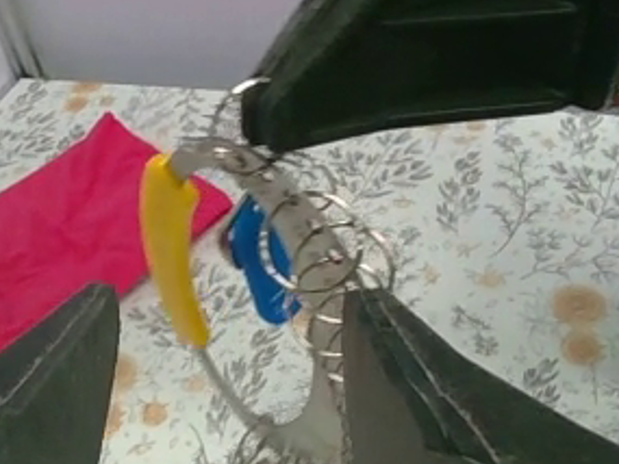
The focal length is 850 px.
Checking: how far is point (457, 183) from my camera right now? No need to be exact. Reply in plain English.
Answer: From the viewpoint of this photo, point (457, 183) is 76 centimeters away.
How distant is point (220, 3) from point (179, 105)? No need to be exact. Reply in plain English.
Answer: Straight-line distance, point (179, 105) to point (220, 3): 12 centimeters.
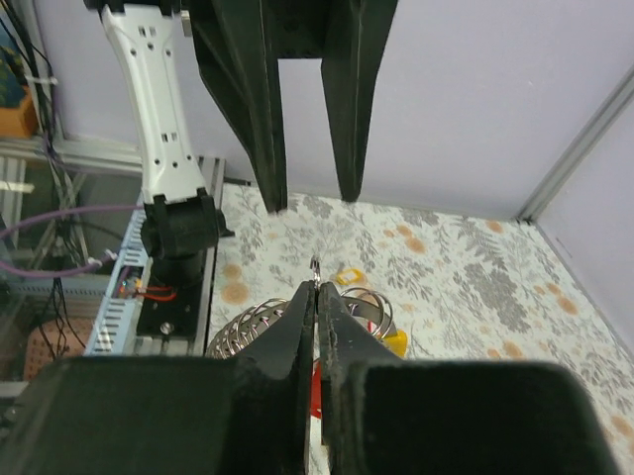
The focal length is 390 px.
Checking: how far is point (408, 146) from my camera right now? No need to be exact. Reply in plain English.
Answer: From the viewpoint of this photo, point (408, 146) is 79 centimeters away.
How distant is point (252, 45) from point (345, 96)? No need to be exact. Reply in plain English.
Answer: Straight-line distance, point (345, 96) to point (252, 45): 4 centimeters.
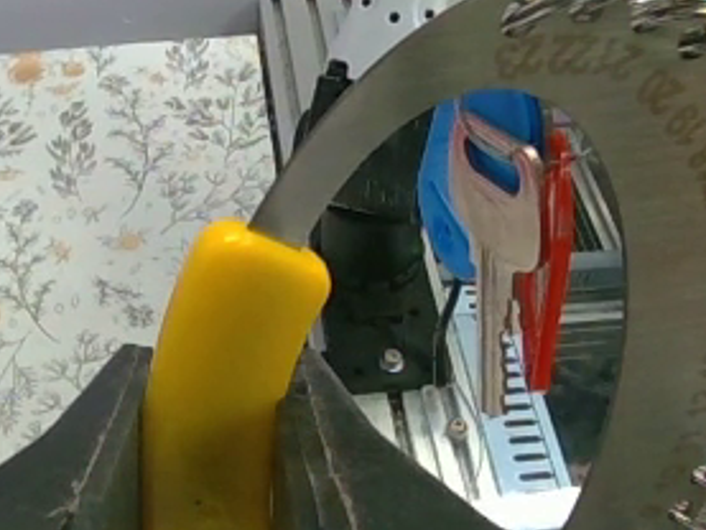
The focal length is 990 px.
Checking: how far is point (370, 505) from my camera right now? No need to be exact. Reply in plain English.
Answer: From the viewpoint of this photo, point (370, 505) is 9 centimeters away.
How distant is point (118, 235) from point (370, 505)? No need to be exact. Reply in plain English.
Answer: Straight-line distance, point (370, 505) to point (118, 235): 59 centimeters.
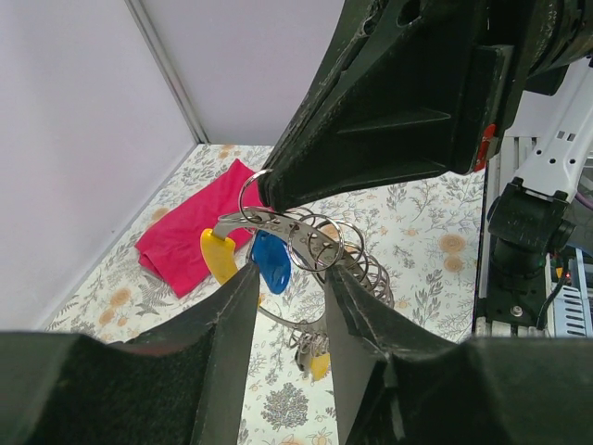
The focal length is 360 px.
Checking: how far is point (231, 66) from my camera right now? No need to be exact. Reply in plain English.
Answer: From the viewpoint of this photo, point (231, 66) is 82 centimeters away.
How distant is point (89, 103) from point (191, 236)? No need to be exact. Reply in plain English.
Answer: Straight-line distance, point (191, 236) to point (89, 103): 34 centimeters.
